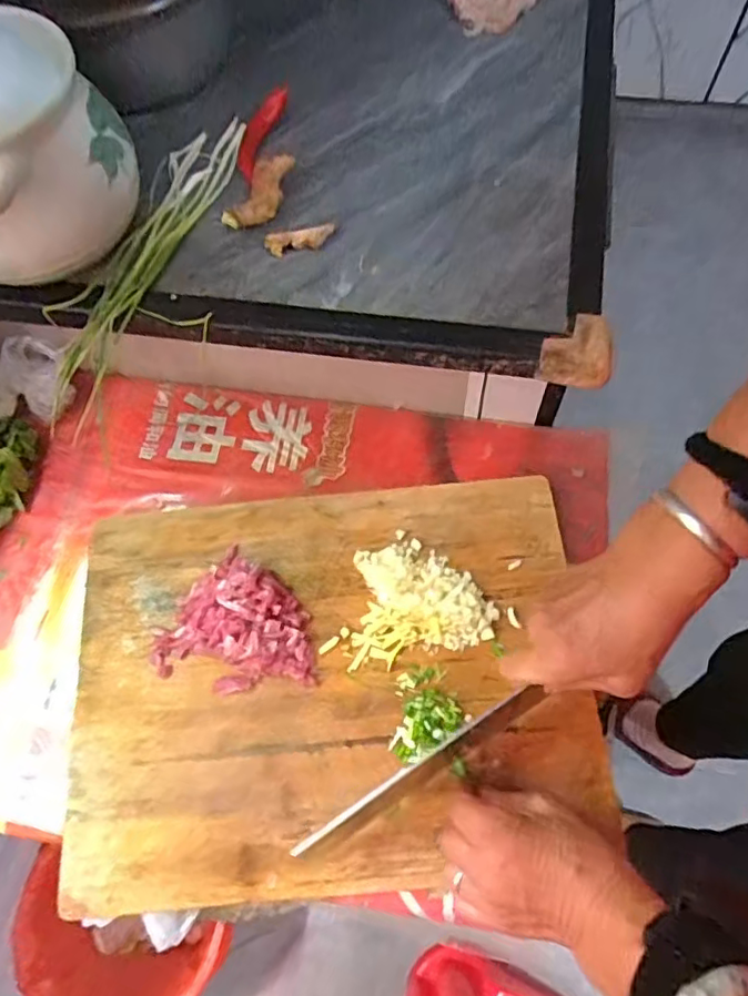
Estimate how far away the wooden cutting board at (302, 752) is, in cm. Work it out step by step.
Edges: (68, 756), (609, 756)
Actual span ~ 41.1 cm
Apparent span = 609 - 68 = 541 px
Focal length ~ 640 px
Distance = focal length * actual span / apparent span = 640 * 41.1 / 541 = 48.6 cm
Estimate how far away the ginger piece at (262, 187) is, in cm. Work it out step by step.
Edges: (287, 154), (237, 230)
Actual span ~ 7.3 cm
Apparent span = sqrt((287 - 237)**2 + (230 - 154)**2) = 91 px
Distance = focal length * actual span / apparent span = 640 * 7.3 / 91 = 51.3 cm
